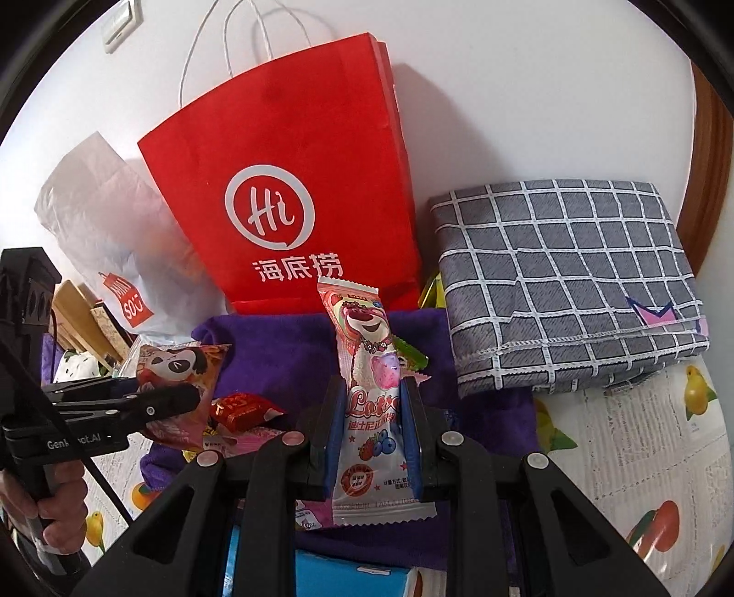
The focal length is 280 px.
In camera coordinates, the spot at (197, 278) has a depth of 12.0 in.
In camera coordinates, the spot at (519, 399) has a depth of 7.2 in.
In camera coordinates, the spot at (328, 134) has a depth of 6.6 in.
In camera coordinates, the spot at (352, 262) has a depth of 9.8 in.
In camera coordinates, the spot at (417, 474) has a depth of 2.8 in.
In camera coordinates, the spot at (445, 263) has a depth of 10.1 in.
